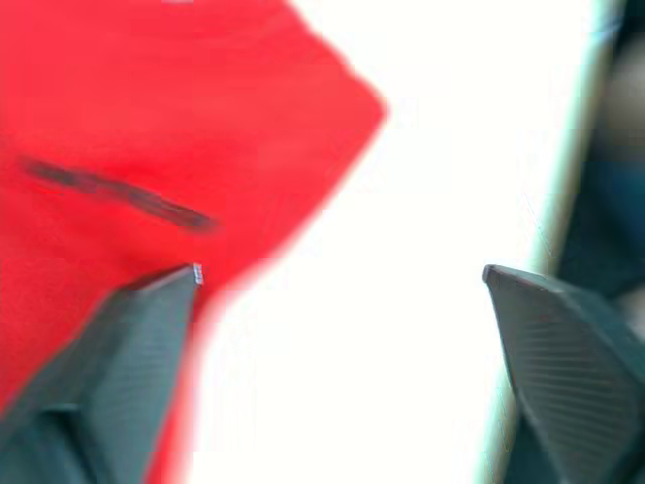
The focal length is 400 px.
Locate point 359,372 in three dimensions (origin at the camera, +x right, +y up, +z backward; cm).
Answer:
(1.4, -5.0, -14.6)

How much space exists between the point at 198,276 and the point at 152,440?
4.5cm

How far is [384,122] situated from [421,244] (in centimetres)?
5.6

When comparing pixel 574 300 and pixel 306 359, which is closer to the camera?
pixel 574 300

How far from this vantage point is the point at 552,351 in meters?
0.074

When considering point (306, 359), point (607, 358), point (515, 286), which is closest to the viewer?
point (607, 358)

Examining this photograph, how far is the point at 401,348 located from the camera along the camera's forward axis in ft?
0.507

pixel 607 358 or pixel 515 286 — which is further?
pixel 515 286

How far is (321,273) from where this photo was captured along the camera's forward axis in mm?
148

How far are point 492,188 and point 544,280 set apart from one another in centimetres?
12.3

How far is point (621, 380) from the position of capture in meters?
0.059

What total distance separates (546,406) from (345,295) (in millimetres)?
83

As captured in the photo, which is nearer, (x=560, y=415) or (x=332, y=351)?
(x=560, y=415)

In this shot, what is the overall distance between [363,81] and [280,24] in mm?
42

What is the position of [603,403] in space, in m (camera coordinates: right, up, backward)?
(0.045, -0.026, -0.062)

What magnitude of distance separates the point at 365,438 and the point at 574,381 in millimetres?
92

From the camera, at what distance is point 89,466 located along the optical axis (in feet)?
0.201

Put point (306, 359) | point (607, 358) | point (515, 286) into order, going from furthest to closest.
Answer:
point (306, 359) → point (515, 286) → point (607, 358)

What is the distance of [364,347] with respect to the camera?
149 mm

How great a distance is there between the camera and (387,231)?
16.4 cm

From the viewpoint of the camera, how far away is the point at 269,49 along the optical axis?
0.516 ft

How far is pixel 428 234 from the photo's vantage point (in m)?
0.171

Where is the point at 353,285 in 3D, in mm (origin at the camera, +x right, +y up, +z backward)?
(12, -18, -153)
